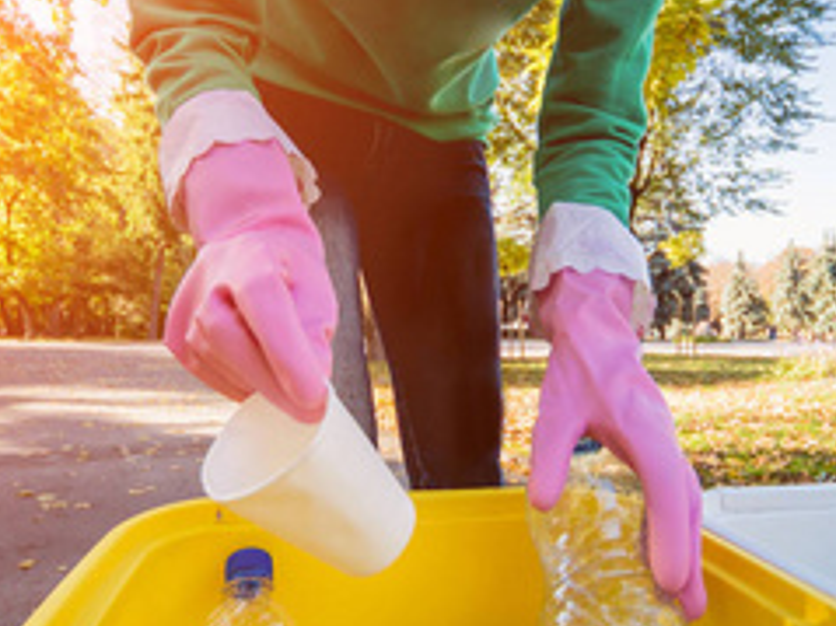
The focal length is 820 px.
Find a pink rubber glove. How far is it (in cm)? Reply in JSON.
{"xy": [617, 421], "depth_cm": 43.4}
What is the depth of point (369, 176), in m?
0.645
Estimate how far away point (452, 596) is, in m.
0.508
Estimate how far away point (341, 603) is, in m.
0.486
